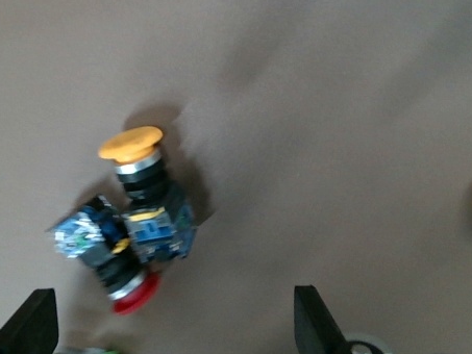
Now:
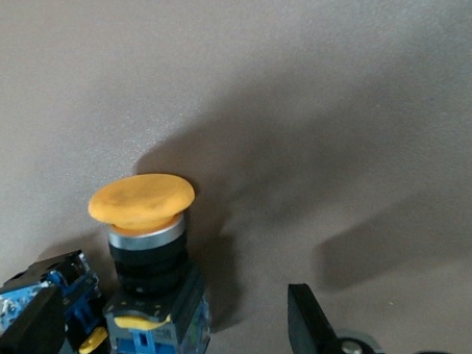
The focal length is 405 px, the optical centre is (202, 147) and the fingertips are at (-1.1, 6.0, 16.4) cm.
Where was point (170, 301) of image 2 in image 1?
[162, 200]
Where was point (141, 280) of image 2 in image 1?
[141, 190]
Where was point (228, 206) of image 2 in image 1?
[188, 139]
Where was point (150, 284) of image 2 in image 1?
[147, 192]
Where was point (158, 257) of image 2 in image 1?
[148, 174]
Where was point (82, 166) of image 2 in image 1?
[89, 135]
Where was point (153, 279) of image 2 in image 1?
[148, 188]
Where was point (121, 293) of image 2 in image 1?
[131, 205]
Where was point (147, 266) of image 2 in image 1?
[142, 181]
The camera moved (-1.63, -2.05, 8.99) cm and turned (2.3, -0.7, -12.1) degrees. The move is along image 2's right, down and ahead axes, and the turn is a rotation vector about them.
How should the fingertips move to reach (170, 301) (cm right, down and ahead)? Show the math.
Match in image 1: (162, 200)
Lens distortion: small
Without the rotation = (162, 200) rotated by (-2.3, 0.7, 12.1) degrees = (155, 207)
Parallax in y = 207 − 301 = -94 px
Pixels from centre = 207 − 147 = 60 px
Depth = (focal length × move down − pixels from centre × move ahead) / parallax = (405 × (-2.05) − 60 × 8.99) / (-94) = (-830.25 − 539.4) / (-94) = -1369.65 / (-94) = 14.6 cm
Right of the camera = (x − centre x) × depth / focal length = (170 − 202) × 14.6 / 405 = -1.2 cm
Down from the camera = (y − centre y) × depth / focal length = (301 − 147) × 14.6 / 405 = 5.6 cm
From the fingertips = (right, down, depth) − fingertips = (-1.2, 5.6, 14.6) − (-1.1, 6.0, 16.4) = (-0.1, -0.4, -1.8) cm
Is that point where the fingertips would close? yes
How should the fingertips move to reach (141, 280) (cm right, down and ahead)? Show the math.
Match in image 1: (141, 190)
Lens distortion: small
Without the rotation = (141, 190) rotated by (-2.3, 0.7, 12.1) degrees = (136, 193)
Parallax in y = 193 − 280 = -87 px
Pixels from centre = 193 − 147 = 46 px
Depth = (focal length × move down − pixels from centre × move ahead) / parallax = (405 × (-2.05) − 46 × 8.99) / (-87) = (-830.25 − 413.54) / (-87) = -1243.79 / (-87) = 14.3 cm
Right of the camera = (x − centre x) × depth / focal length = (141 − 202) × 14.3 / 405 = -2.2 cm
Down from the camera = (y − centre y) × depth / focal length = (280 − 147) × 14.3 / 405 = 4.7 cm
From the fingertips = (right, down, depth) − fingertips = (-2.2, 4.7, 14.3) − (-1.1, 6.0, 16.4) = (-1.1, -1.3, -2.1) cm
Is that point where the fingertips would close? maybe
